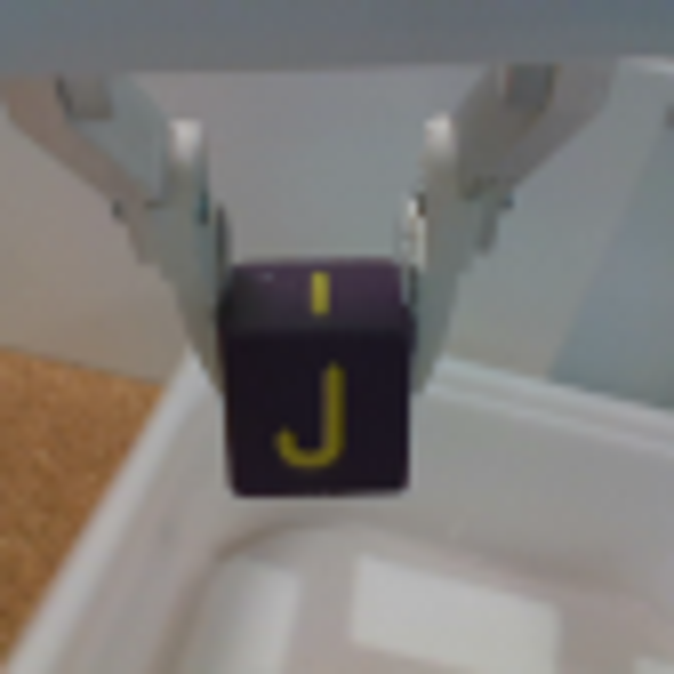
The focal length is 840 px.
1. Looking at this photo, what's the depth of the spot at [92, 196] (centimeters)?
44.3 centimeters.
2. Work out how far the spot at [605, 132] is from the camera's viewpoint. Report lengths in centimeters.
39.0 centimeters.
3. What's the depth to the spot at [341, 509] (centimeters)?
41.3 centimeters.
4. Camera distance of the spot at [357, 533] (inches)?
16.2 inches.
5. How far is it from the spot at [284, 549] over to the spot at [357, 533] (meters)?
0.039 meters.
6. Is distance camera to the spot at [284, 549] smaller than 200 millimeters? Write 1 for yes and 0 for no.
0
